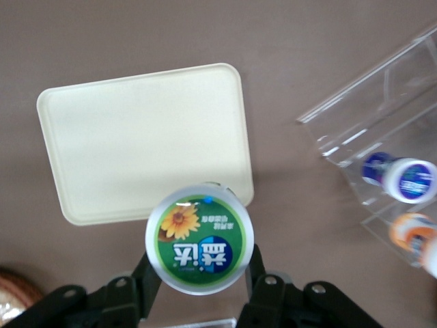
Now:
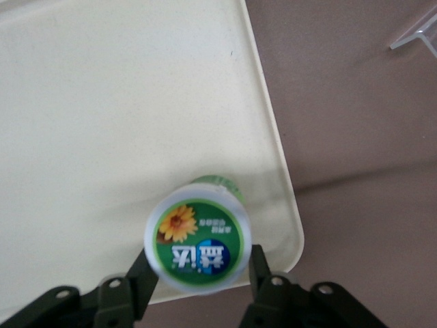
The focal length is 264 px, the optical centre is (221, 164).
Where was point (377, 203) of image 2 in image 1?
[286, 183]
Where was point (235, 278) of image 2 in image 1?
moved
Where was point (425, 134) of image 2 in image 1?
[307, 156]
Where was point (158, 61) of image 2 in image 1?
[202, 110]
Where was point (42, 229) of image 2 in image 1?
[135, 176]
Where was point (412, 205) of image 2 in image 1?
[299, 185]
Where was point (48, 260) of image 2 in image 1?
[136, 191]
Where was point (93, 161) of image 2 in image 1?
[166, 149]
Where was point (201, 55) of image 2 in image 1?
[221, 110]
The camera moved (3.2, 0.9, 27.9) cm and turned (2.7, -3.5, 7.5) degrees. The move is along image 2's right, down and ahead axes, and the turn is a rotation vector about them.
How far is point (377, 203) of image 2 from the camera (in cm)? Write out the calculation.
Match in image 1: (286, 183)
Lens distortion: small
With the camera's turn undone = (286, 183) rotated by (-2.7, 3.5, -7.5) degrees = (306, 186)
Disparity in x = 306 − 377 = -71 px
Pixels from centre = 306 − 221 = 85 px
Depth = (focal length × move right − pixels from centre × move ahead) / disparity = (264 × 3.2 − 85 × 27.9) / (-71) = (844.8 − 2371.5) / (-71) = -1526.7 / (-71) = 21.5 cm
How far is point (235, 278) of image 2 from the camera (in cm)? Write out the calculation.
Match in image 1: it moved, so can't triangulate
Estimated depth ≈ 13.7 cm
